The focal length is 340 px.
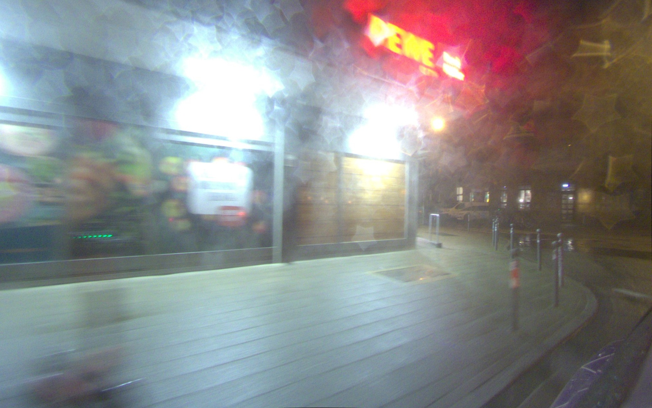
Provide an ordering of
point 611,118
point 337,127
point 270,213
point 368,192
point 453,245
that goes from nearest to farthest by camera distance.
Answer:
point 270,213, point 337,127, point 368,192, point 453,245, point 611,118

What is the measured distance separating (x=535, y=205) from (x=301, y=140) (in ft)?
104

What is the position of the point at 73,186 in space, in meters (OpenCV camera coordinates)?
(-3.79, -0.20, 5.16)

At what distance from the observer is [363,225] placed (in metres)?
8.61

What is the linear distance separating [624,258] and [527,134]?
87.9 feet

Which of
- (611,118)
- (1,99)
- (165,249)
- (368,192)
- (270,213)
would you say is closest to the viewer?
(1,99)

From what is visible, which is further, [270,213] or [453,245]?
[453,245]

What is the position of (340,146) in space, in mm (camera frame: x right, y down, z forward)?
(463, -1251, 8112)

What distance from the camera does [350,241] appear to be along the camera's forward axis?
8.33 metres

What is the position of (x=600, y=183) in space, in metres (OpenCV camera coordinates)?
(24.19, -1.43, 29.21)

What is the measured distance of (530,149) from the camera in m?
27.3

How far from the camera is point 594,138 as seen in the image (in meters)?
28.3

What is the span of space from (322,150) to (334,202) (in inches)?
48.1

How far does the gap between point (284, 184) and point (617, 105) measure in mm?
38537

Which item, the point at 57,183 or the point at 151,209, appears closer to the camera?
the point at 57,183

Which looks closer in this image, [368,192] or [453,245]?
[368,192]

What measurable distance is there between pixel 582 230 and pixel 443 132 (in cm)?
2876

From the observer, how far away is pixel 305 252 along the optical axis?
24.8 feet

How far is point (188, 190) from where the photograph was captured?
20.0 feet

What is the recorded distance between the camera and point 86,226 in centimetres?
525

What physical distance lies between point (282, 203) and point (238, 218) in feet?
3.16

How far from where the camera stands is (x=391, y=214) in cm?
920

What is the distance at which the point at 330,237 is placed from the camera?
26.2ft
